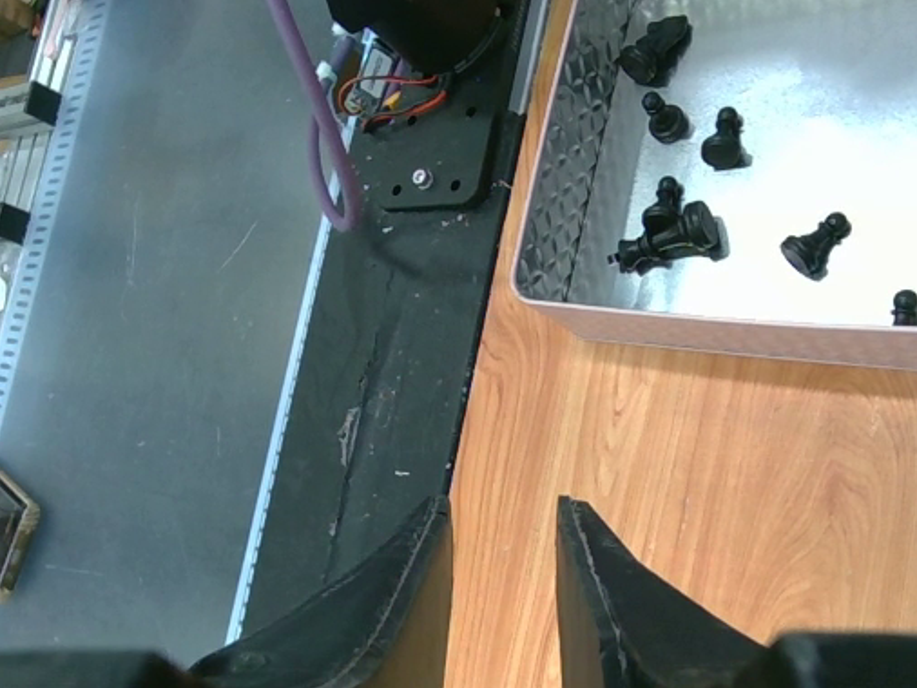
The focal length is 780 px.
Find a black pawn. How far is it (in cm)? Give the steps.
Pixel: (807, 248)
Edge pixels: (795, 267), (845, 218)
Span in the image = √((845 - 795)² + (267 - 218)²) = 70 px
True span ≈ 2.6 cm
Depth = focal length · true span / span in the image = 780 · 2.6 / 70 = 29.0 cm
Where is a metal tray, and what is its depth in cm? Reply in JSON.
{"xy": [887, 91], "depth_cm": 29.3}
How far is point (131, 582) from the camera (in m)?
0.495
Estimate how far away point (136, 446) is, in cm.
51.9
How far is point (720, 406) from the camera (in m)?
0.310
